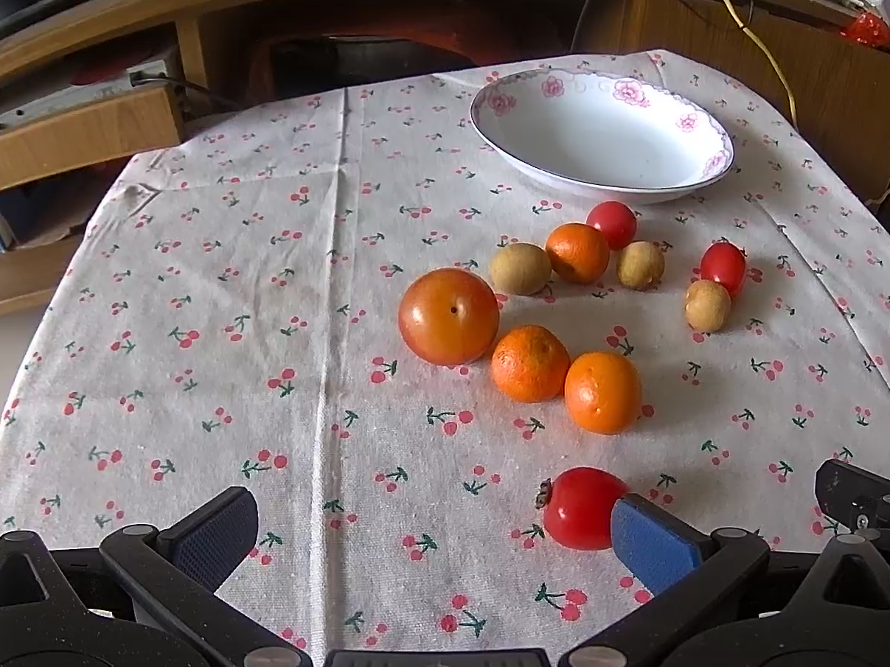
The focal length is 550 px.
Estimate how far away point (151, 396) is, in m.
0.234
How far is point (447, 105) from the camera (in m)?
0.410
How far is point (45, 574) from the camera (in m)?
0.068
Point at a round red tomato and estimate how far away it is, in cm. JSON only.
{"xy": [724, 264], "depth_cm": 25.4}
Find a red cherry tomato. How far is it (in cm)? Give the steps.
Position in the image: (576, 503)
Edges: (566, 546), (591, 468)
Span in the image = √((591 − 566)² + (546 − 468)²) = 82 px
Real span ≈ 2.8 cm
Distance from the camera = focal length × real span ÷ span in the image = 550 × 2.8 ÷ 82 = 18.8 cm
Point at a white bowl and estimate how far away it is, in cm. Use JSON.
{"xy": [580, 130], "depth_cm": 36.8}
